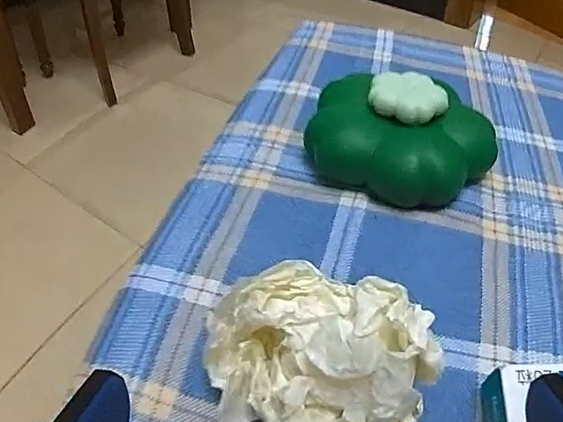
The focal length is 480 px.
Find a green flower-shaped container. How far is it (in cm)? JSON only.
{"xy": [355, 148], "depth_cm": 20.9}
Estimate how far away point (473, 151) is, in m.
0.22
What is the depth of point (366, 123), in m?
0.21
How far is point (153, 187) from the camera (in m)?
1.04
